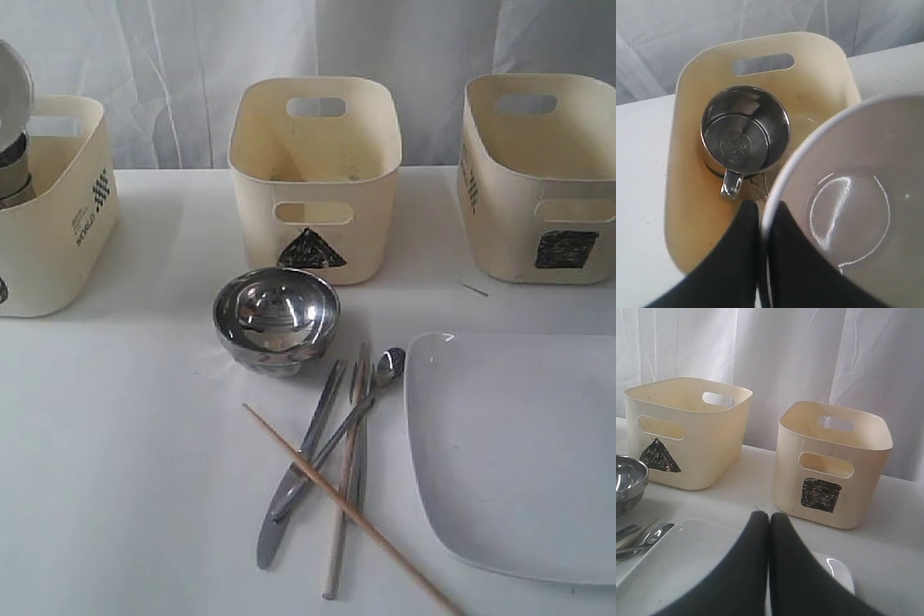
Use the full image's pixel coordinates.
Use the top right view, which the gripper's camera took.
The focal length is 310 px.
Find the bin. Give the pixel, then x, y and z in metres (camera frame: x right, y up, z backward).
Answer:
(680, 192), at (-0.081, -0.034, -0.284)

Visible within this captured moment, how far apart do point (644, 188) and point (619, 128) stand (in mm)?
122

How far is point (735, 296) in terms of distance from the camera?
0.064 m

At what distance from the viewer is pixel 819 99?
0.412 metres

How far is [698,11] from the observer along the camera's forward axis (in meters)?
0.464

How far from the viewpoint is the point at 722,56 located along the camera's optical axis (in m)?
0.352

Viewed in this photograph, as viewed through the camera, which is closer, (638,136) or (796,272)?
(796,272)

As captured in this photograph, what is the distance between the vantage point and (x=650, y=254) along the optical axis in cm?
39.8

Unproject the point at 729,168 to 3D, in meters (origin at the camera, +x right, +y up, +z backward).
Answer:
(-0.041, -0.015, -0.314)

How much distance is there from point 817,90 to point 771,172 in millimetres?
120

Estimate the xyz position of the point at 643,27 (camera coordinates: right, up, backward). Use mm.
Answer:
(-196, 195, -478)

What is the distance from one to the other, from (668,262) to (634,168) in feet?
0.495

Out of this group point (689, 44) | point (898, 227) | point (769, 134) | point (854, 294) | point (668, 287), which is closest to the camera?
point (854, 294)

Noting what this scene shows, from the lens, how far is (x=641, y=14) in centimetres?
45.7

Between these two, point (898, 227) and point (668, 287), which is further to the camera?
point (668, 287)

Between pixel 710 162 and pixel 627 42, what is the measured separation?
29.8 cm

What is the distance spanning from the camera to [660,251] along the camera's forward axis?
1.303 feet

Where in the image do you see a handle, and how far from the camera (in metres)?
(732,183), 0.307 metres

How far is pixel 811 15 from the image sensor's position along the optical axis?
0.498 m
